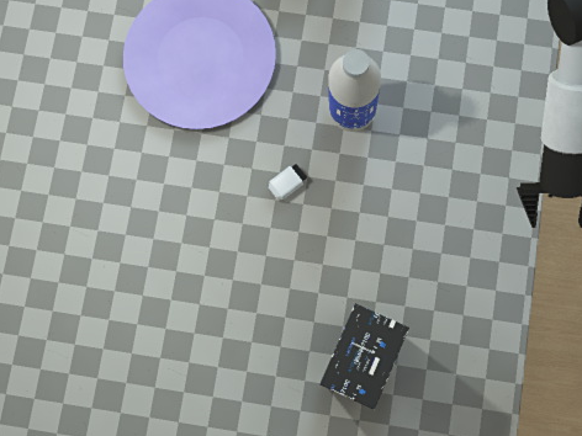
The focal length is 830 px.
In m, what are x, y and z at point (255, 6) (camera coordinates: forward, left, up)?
(1.121, 0.048, 0.287)

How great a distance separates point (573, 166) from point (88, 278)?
620 millimetres

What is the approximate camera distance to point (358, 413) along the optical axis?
104.2cm

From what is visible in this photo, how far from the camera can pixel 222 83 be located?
1.12 m

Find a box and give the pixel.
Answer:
[364, 356]

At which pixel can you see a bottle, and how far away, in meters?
(354, 90), 0.961 meters

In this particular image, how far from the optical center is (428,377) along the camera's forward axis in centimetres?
104.4

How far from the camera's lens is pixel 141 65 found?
3.676ft

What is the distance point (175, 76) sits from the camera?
1.12 m

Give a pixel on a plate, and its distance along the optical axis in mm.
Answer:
[199,56], 1126 mm

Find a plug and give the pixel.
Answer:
(286,182)

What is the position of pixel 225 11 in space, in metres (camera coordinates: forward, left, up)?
(1.129, 0.090, 0.282)

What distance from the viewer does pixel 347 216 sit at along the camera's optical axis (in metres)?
1.08

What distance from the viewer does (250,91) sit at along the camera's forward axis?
110.5 centimetres

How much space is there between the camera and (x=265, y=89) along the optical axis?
1.10m
